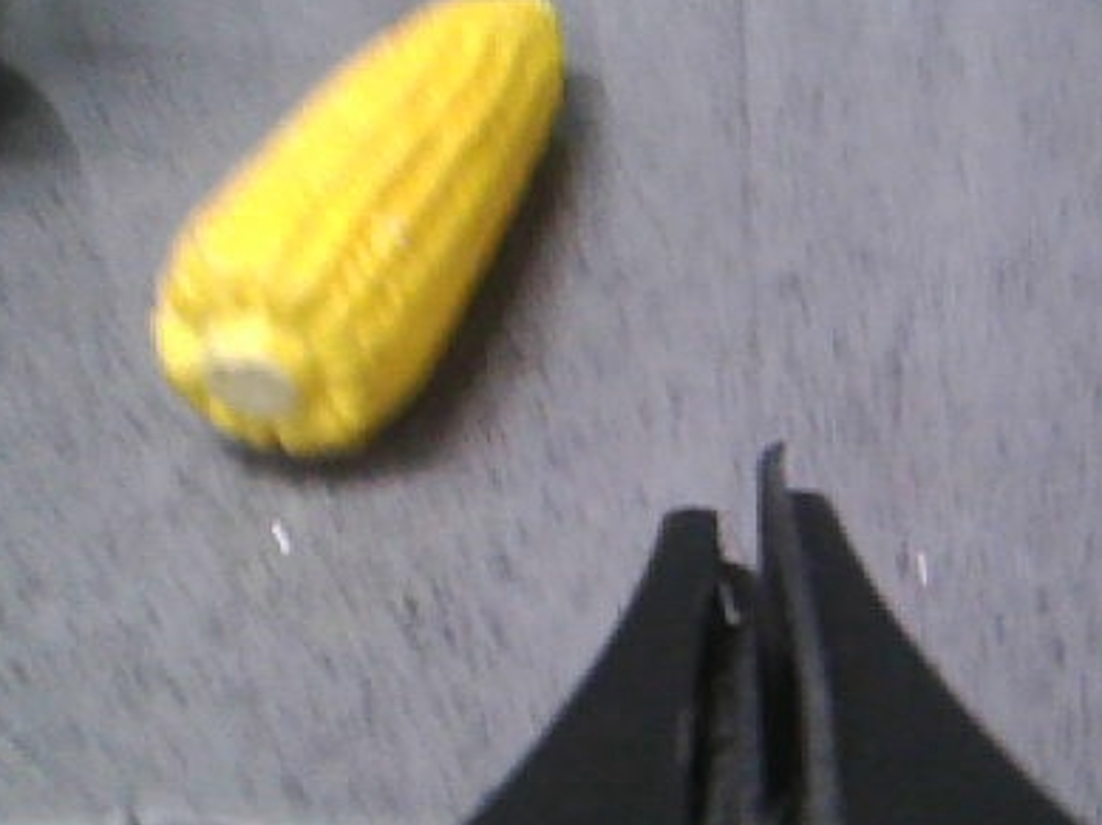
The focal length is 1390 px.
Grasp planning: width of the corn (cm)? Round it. 6 centimeters
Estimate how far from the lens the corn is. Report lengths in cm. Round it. 25 centimeters
